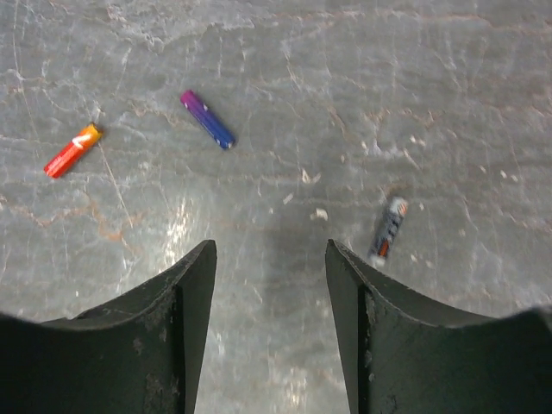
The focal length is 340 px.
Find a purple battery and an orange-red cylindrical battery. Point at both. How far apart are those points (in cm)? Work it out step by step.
Purple battery: at (191, 101), depth: about 20.9 cm
Orange-red cylindrical battery: at (90, 134), depth: about 21.0 cm
Offset in the image plane: about 6.6 cm
Depth offset = 21.0 - 20.9 = 0.1 cm
Straight-line distance = sqrt(offset in the image plane^2 + depth offset^2) = sqrt(6.6^2 + 0.1^2) = 6.6 cm
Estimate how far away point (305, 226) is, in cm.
21.4
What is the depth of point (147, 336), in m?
0.07
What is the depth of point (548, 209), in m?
0.21
